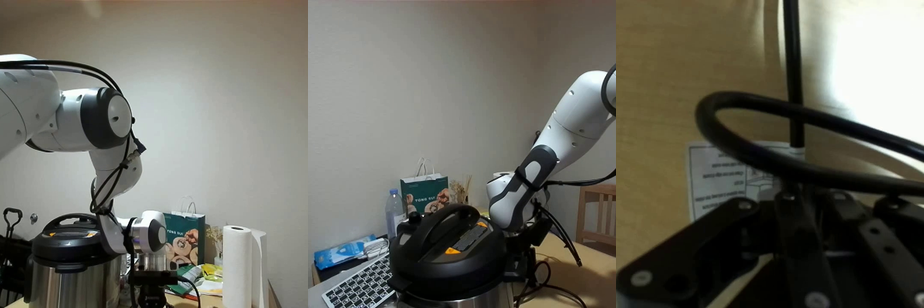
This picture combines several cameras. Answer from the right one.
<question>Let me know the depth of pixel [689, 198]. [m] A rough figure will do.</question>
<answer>0.17 m</answer>
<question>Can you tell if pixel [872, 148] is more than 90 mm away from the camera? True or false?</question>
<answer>true</answer>
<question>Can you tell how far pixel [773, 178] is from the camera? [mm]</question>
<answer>168 mm</answer>
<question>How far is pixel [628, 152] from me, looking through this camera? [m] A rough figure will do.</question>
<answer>0.17 m</answer>
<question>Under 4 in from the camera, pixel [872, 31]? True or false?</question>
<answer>false</answer>
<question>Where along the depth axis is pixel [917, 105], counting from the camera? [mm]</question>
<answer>181 mm</answer>
